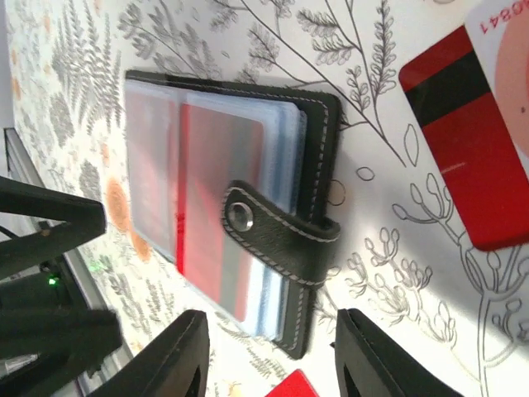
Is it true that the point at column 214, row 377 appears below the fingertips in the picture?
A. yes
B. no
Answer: A
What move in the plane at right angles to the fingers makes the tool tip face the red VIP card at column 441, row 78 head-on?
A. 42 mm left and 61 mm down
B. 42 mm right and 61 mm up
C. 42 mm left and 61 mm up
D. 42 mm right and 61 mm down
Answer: B
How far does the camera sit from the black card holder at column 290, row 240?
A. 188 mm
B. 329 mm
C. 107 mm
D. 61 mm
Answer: C
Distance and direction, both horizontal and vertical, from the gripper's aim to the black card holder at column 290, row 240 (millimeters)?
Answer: 4 mm right and 15 mm up.
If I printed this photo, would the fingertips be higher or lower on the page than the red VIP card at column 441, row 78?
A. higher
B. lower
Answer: B
